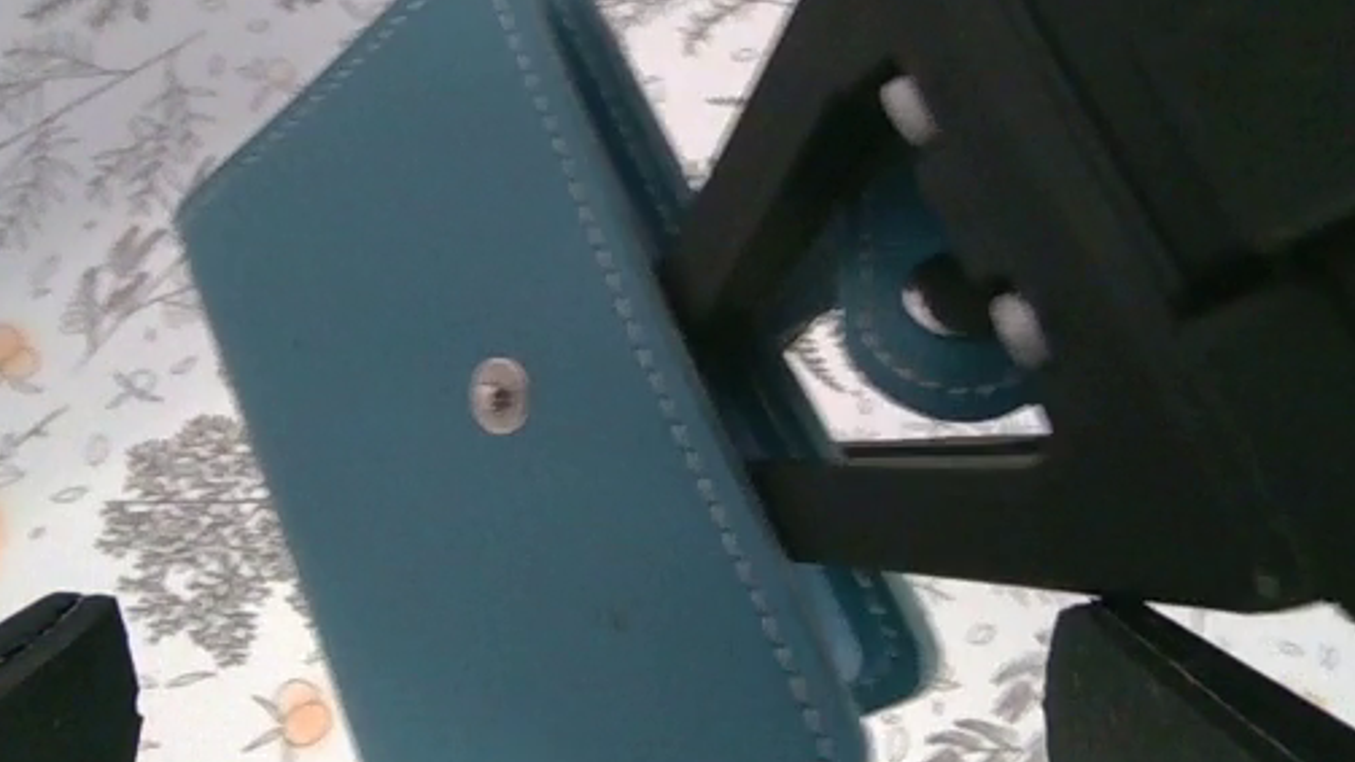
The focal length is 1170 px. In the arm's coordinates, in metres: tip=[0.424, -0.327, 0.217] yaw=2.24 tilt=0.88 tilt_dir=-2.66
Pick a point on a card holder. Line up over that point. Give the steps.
Card holder: pixel (596, 698)
Where the gripper would land: (520, 688)
Offset right in the picture ≈ 0.007 m
Offset up in the picture ≈ -0.001 m
Picture right, in the arm's axes = (cos(yaw), sin(yaw)) = (cos(2.24), sin(2.24)) = (-0.620, 0.784)
Picture up, in the arm's axes = (-sin(yaw), cos(yaw)) = (-0.784, -0.620)
Move = offset right × picture right + offset up × picture up = 0.007 × (-0.620, 0.784) + (-0.001) × (-0.784, -0.620) = (-0.004, 0.006) m
Target = tip + move = (0.424, -0.327) + (-0.004, 0.006) = (0.420, -0.321) m
Distance to move = √((-0.004)² + 0.006²) = 0.007 m
Lined up to begin with (within 0.02 m)? 0.007 < 0.02, so yes
